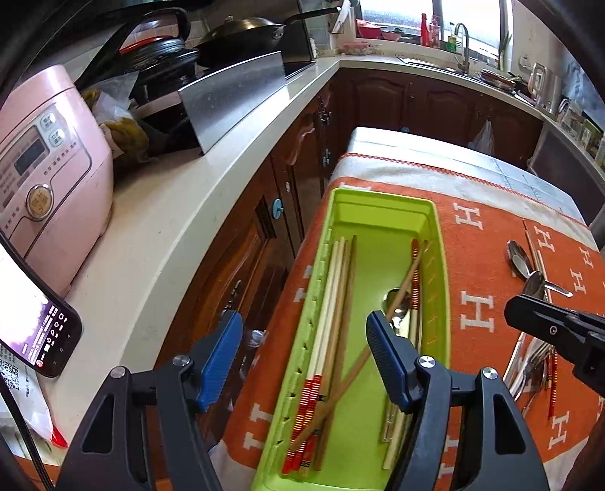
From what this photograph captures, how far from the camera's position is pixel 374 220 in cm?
26.3

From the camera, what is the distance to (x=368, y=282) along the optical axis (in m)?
0.228

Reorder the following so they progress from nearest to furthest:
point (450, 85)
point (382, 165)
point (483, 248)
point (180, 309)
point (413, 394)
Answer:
point (413, 394) → point (180, 309) → point (483, 248) → point (382, 165) → point (450, 85)

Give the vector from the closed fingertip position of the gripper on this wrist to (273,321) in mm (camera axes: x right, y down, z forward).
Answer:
(-27, 30, 92)

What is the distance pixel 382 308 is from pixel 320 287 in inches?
2.54

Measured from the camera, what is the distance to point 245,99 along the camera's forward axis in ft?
0.965

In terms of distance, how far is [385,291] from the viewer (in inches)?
8.62

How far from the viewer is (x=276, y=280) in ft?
1.543

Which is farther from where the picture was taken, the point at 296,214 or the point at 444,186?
the point at 296,214

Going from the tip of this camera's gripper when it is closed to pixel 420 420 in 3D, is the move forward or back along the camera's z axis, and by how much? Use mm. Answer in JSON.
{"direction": "back", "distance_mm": 83}

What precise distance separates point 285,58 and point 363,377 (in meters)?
1.081

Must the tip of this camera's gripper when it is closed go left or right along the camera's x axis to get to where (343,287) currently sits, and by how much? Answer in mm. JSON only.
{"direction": "right", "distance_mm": 42}

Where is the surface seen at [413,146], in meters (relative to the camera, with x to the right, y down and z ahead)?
(0.226, -0.220, 0.390)

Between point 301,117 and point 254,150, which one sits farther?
point 301,117

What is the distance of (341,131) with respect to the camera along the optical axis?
3.408ft

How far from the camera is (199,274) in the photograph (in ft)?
0.740

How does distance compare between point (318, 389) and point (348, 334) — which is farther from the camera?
point (348, 334)

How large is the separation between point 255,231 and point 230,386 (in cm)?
24.4

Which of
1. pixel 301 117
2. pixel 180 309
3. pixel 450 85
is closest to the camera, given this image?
pixel 180 309

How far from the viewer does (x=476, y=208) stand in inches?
10.76

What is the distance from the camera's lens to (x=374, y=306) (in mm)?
212

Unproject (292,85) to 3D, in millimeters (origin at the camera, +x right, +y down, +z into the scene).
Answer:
(-18, -382, 419)

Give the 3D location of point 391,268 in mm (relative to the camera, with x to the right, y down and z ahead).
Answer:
(96, 13, 233)

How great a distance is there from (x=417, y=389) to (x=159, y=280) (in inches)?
6.60

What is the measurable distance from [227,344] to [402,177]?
1.120 ft

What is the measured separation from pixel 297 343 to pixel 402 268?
0.466 feet

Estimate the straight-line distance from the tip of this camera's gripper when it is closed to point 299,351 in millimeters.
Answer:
48
